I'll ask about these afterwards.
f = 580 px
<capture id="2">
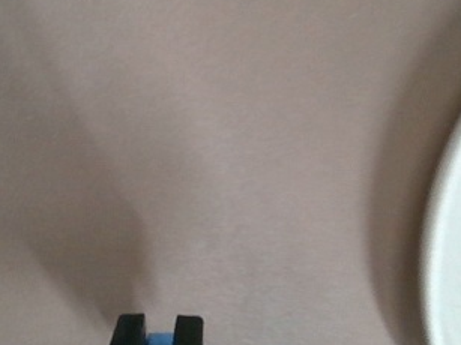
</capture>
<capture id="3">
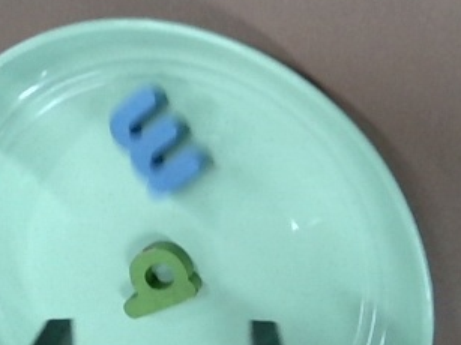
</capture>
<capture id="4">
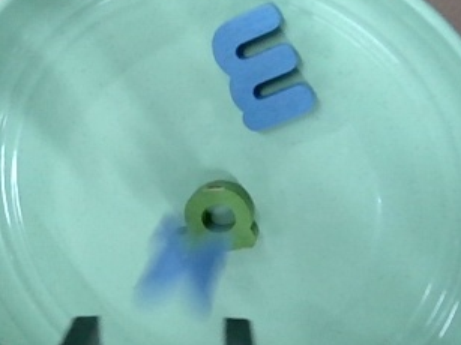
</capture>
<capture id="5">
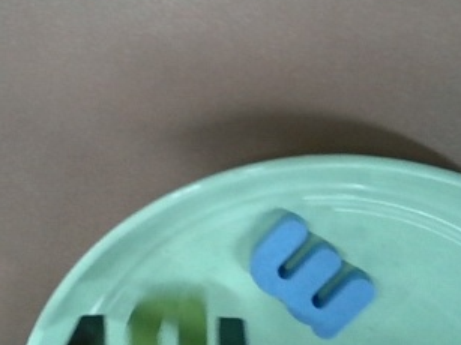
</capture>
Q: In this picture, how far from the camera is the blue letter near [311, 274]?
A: approx. 18.1cm
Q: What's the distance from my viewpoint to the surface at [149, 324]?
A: approx. 19.4cm
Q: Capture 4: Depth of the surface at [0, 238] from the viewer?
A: approx. 22.4cm
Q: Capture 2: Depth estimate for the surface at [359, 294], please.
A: approx. 20.7cm
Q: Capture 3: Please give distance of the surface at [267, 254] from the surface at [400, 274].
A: approx. 4.9cm
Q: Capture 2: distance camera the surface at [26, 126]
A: approx. 16.7cm
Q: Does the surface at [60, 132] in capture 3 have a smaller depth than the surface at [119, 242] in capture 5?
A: no
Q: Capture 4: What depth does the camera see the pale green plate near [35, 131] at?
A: approx. 21.2cm
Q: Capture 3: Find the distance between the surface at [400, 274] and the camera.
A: approx. 19.4cm
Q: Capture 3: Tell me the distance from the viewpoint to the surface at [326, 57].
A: approx. 20.1cm
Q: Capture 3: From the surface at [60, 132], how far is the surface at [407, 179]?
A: approx. 13.0cm
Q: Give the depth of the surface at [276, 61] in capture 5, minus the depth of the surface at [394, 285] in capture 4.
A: -2.9cm
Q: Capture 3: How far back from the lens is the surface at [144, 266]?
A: approx. 22.3cm
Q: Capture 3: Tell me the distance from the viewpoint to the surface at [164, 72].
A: approx. 20.5cm
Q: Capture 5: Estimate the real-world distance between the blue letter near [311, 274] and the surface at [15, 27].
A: approx. 12.1cm
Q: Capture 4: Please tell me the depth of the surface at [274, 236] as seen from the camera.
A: approx. 21.2cm
